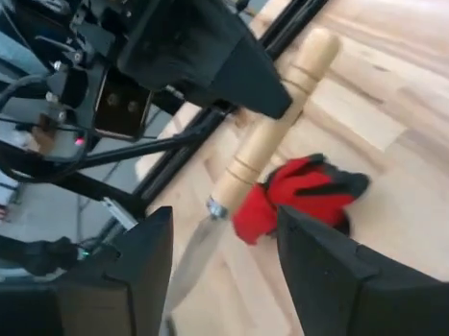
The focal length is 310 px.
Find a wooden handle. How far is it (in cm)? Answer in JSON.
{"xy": [318, 51], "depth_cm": 13.2}
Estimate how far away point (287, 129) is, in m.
0.145
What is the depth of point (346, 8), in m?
0.540
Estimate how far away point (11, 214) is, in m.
5.441
